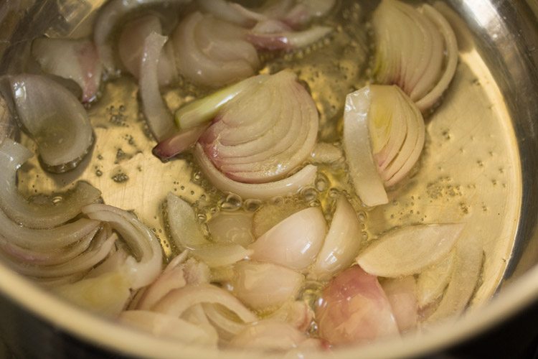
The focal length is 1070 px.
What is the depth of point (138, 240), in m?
0.32
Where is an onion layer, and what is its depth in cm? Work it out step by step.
Location: (409, 249)
Edges: (359, 265), (461, 230)
Apparent size = sqrt((461 - 359)^2 + (265 - 230)^2) = 108 px
Real size ≈ 3.3 cm
Depth = focal length * real size / apparent size = 1070 * 3.3 / 108 = 32.7 cm
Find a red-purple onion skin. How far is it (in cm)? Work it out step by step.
Location: (354, 309)
Edges: (321, 294), (397, 329)
Apparent size = sqrt((397 - 321)^2 + (329 - 294)^2) = 84 px
Real size ≈ 2.4 cm
Depth = focal length * real size / apparent size = 1070 * 2.4 / 84 = 30.6 cm
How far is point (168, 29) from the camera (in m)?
0.37
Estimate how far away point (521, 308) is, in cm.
25.9
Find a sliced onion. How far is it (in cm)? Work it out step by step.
Location: (252, 187)
Edges: (203, 171), (310, 184)
Apparent size = sqrt((310 - 203)^2 + (184 - 171)^2) = 108 px
Real size ≈ 3.4 cm
Depth = focal length * real size / apparent size = 1070 * 3.4 / 108 = 33.7 cm
